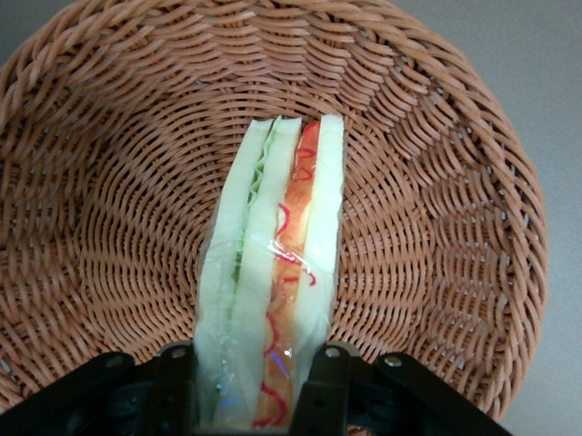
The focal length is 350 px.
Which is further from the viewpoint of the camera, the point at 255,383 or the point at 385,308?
the point at 385,308

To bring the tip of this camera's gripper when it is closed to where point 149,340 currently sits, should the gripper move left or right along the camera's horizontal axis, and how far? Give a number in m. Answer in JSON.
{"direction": "left", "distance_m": 0.081}

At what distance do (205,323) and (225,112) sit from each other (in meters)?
0.12

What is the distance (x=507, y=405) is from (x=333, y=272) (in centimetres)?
12.6

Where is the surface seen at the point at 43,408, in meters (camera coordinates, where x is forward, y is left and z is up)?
(0.096, 0.068, -0.051)

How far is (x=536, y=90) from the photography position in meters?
0.20

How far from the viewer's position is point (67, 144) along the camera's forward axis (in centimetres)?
18.8

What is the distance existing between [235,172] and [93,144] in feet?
0.35

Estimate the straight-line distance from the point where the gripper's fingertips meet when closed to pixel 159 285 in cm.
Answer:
9.2

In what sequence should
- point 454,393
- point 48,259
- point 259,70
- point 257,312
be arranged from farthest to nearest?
1. point 48,259
2. point 259,70
3. point 257,312
4. point 454,393

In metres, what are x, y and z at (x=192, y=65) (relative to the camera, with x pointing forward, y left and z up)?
(0.180, 0.052, 0.081)

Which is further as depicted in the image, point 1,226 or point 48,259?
point 48,259

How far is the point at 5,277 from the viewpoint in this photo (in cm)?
19.1

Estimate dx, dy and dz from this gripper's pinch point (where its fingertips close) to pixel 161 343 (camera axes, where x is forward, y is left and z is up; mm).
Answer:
(-26, 40, 5)

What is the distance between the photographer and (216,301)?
12.3 centimetres

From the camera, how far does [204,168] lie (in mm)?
205

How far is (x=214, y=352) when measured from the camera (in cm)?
11.6

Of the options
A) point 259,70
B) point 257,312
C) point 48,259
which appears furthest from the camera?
point 48,259

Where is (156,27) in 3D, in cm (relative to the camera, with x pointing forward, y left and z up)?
(16.0, 6.2, 8.9)

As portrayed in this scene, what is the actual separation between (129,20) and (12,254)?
0.457 feet

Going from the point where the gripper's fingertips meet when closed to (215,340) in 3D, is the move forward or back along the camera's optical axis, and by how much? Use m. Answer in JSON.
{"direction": "back", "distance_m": 0.046}

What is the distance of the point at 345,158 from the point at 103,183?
5.70 inches

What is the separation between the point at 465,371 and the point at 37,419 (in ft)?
0.61

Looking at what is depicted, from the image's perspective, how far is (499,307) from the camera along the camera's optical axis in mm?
172

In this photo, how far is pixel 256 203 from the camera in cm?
13.6

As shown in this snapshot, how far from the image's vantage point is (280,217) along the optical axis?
0.13 m

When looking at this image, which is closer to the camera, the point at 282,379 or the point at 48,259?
the point at 282,379
